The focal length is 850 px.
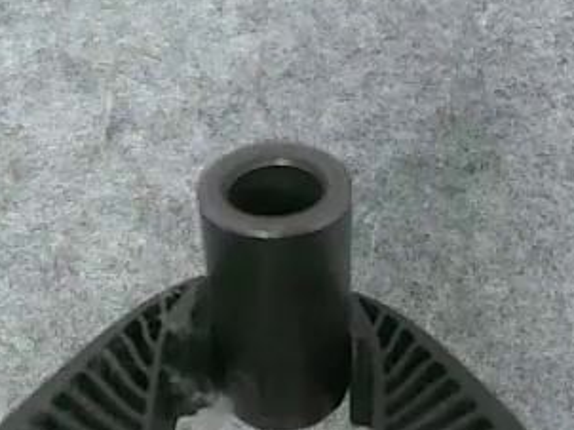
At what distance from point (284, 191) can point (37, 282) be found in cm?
14.7

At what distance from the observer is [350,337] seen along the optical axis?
0.127 meters

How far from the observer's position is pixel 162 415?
10.8cm

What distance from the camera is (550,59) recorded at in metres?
0.266

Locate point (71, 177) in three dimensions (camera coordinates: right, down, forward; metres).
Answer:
(-0.065, -0.011, 0.261)

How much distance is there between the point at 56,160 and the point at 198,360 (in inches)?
6.21

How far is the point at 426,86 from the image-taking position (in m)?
0.265

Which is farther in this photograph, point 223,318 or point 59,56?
point 59,56

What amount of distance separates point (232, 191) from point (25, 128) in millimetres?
168

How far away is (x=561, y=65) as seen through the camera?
10.43 inches

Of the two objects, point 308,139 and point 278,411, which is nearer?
point 278,411

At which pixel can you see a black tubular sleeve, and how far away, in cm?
(276, 284), 11.2 cm

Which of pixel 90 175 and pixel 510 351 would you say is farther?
pixel 90 175

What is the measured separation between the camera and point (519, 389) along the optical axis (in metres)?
0.233

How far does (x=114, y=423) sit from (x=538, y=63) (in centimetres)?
20.4

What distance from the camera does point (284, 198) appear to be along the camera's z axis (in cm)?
12.5

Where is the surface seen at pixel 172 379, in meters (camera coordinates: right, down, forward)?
(-0.015, 0.021, 0.114)

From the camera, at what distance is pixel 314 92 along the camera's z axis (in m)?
0.266
